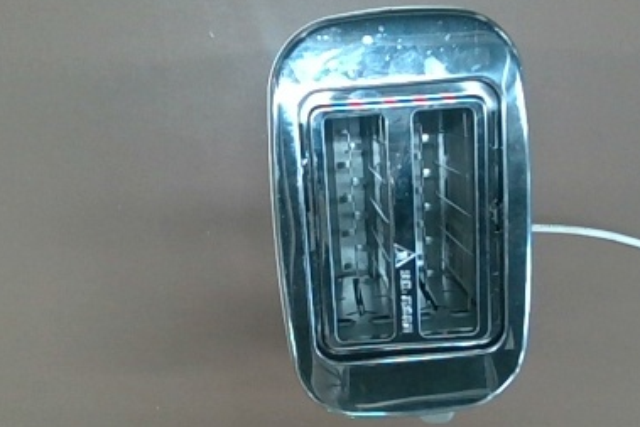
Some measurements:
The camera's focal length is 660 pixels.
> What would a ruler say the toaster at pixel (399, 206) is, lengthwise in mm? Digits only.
248
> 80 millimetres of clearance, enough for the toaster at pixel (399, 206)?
no
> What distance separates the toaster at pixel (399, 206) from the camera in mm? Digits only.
395
